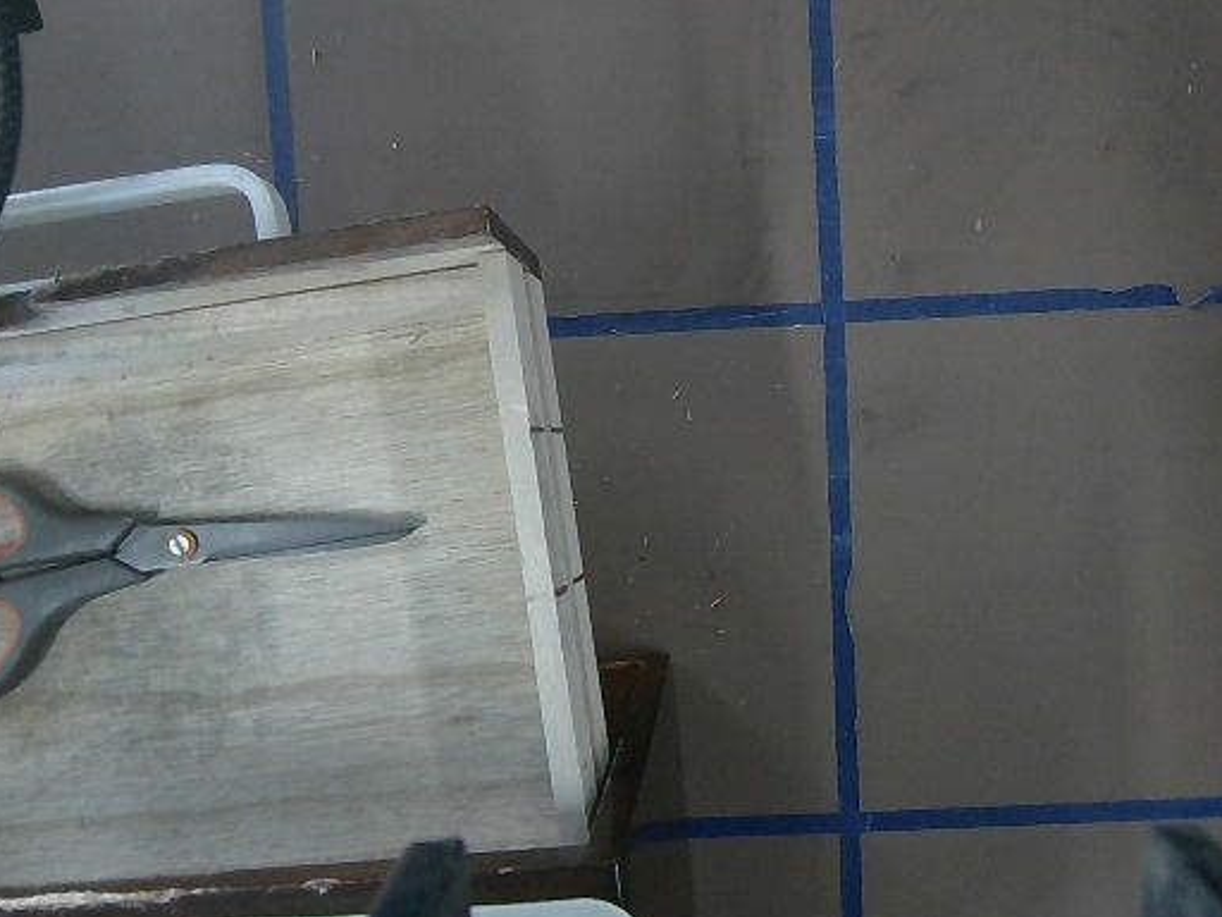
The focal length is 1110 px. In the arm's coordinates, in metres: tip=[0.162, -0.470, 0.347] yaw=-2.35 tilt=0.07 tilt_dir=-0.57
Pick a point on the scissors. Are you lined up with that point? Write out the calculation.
Scissors: at (29, 557)
Spot straight below the gripper: (761, 560)
Gap right in the picture: about -0.254 m
Gap up in the picture: about 0.023 m
Picture right, in the arm's axes = (cos(yaw), sin(yaw)) = (cos(-2.35), sin(-2.35)) = (-0.703, -0.711)
Picture up, in the arm's axes = (-sin(yaw), cos(yaw)) = (0.711, -0.703)
Move = gap right * picture right + gap up * picture up = -0.254 * (-0.703, -0.711) + 0.023 * (0.711, -0.703) = (0.195, 0.164) m
Goal = tip + move = (0.162, -0.470) + (0.195, 0.164) = (0.357, -0.306) m
Distance to move = sqrt(0.195^2 + 0.164^2) = 0.255 m
Lined up (within 0.02 m)? 0.255 >= 0.02, so no
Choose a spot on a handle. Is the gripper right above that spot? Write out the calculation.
Handle: at (3, 624)
Spot straight below the gripper: (761, 560)
Gap right in the picture: about -0.268 m
Gap up in the picture: about 0.000 m
Picture right, in the arm's axes = (cos(yaw), sin(yaw)) = (cos(-2.35), sin(-2.35)) = (-0.703, -0.711)
Picture up, in the arm's axes = (-sin(yaw), cos(yaw)) = (0.711, -0.703)
Move = gap right * picture right + gap up * picture up = -0.268 * (-0.703, -0.711) + 0.000 * (0.711, -0.703) = (0.188, 0.191) m
Goal = tip + move = (0.162, -0.470) + (0.188, 0.191) = (0.350, -0.279) m
Distance to move = sqrt(0.188^2 + 0.191^2) = 0.268 m
Lined up (within 0.02 m)? 0.268 >= 0.02, so no
